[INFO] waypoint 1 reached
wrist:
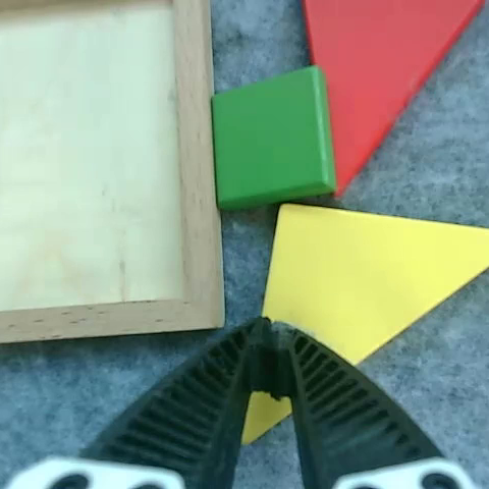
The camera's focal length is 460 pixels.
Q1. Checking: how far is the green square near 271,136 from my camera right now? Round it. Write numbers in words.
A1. Thirteen centimetres

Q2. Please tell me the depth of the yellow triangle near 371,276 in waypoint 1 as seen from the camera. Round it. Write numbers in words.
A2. Twelve centimetres

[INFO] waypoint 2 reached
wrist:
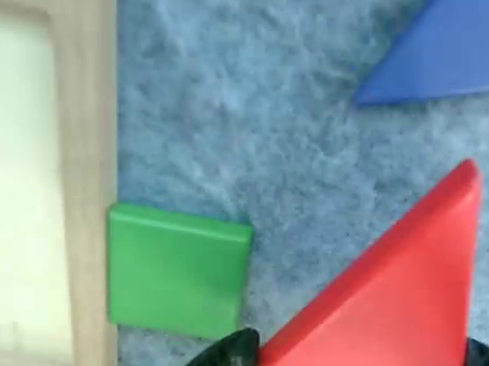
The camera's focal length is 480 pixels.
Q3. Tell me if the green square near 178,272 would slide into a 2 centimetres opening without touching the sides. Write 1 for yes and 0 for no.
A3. 0

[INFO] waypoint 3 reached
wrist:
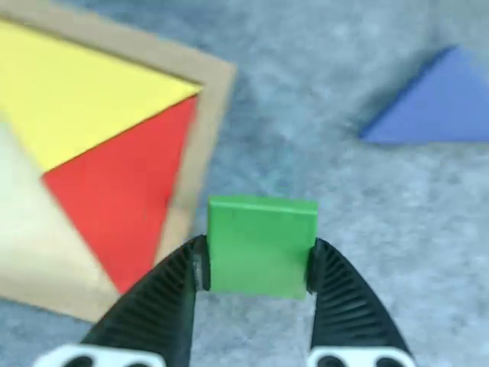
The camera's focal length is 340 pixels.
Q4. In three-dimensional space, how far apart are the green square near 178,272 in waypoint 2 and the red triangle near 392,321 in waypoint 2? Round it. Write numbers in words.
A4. Six centimetres

